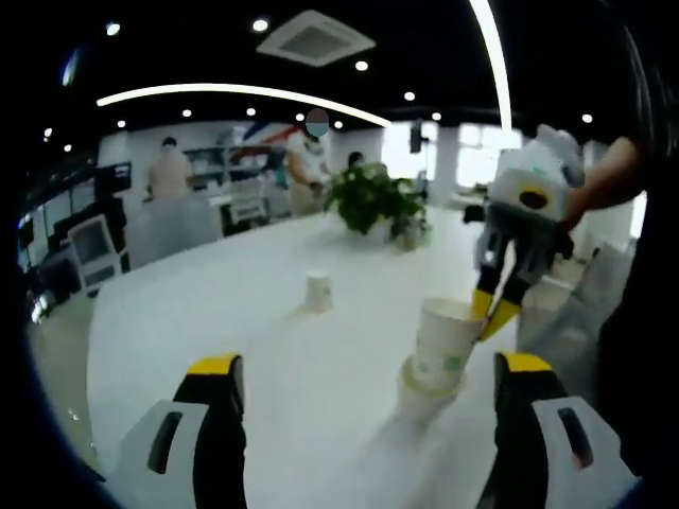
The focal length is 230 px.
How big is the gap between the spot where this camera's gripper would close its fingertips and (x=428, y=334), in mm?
88

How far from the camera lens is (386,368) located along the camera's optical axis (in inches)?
13.33

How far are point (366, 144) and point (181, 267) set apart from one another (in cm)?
577.7

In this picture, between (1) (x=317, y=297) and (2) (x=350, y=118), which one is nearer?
(1) (x=317, y=297)

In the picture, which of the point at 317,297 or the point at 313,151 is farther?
the point at 313,151

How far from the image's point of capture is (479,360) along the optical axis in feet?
1.125

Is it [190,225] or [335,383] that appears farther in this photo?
[190,225]

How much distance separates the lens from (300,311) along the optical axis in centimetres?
48.0

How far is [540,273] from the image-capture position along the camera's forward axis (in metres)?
0.162

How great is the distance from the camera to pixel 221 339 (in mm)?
361

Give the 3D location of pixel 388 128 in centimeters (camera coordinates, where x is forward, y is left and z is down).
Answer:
(502.4, -66.9, -335.0)

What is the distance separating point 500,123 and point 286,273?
17.863 ft

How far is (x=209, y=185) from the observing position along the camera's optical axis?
3830 mm

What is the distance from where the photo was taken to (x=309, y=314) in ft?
1.538

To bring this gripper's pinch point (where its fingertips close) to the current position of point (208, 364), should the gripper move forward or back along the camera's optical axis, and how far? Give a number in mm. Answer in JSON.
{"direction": "back", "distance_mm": 45}

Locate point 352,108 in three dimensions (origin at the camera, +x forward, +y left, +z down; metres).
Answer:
(4.251, 0.220, -3.417)

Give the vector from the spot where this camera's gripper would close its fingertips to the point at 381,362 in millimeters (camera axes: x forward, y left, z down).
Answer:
(228, -34, 120)

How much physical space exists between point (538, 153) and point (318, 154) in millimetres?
1668

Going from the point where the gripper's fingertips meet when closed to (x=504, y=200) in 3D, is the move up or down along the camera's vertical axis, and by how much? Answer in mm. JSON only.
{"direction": "up", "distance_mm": 101}

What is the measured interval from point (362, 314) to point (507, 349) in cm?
31.9

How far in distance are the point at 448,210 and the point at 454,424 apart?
1.862 meters

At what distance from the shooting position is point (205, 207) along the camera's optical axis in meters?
0.890

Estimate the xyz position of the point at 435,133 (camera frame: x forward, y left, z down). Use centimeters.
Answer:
(458.9, -174.6, -305.2)

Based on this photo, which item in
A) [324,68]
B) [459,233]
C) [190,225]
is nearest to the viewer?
[190,225]

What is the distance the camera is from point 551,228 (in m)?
0.156

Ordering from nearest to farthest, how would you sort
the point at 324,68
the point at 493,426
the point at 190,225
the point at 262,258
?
the point at 493,426, the point at 262,258, the point at 190,225, the point at 324,68

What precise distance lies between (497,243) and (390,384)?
254mm
